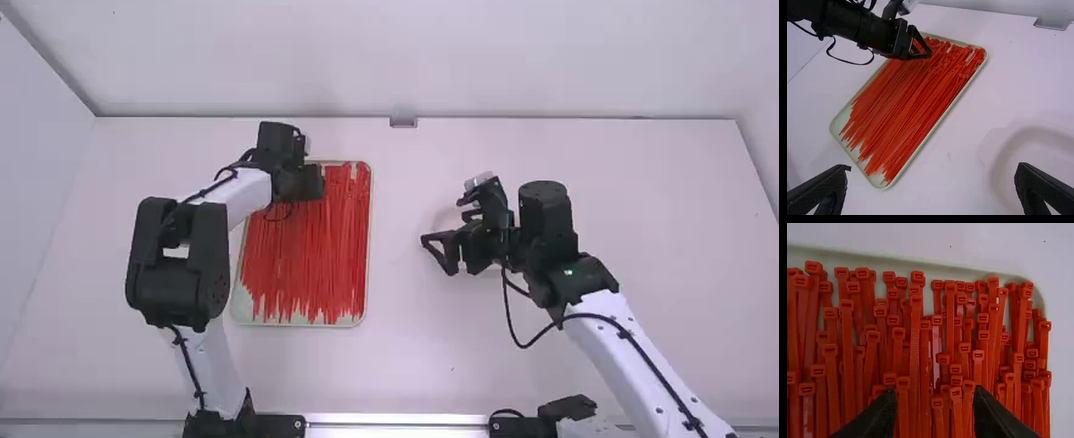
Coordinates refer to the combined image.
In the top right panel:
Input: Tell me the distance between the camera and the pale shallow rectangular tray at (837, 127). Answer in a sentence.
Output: The pale shallow rectangular tray at (837, 127) is at a depth of 17.9 inches.
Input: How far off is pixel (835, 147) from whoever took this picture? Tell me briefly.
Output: Pixel (835, 147) appears at a camera distance of 16.8 inches.
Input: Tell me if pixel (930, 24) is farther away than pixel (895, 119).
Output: yes
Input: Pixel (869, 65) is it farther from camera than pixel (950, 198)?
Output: yes
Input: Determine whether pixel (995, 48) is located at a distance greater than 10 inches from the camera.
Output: yes
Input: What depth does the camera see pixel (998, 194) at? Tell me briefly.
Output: Pixel (998, 194) appears at a camera distance of 9.4 inches.
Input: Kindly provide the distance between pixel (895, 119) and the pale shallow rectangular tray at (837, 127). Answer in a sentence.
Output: From pixel (895, 119) to the pale shallow rectangular tray at (837, 127) it is 7.0 inches.
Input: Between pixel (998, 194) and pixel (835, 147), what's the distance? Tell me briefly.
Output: Pixel (998, 194) and pixel (835, 147) are 14.8 inches apart.
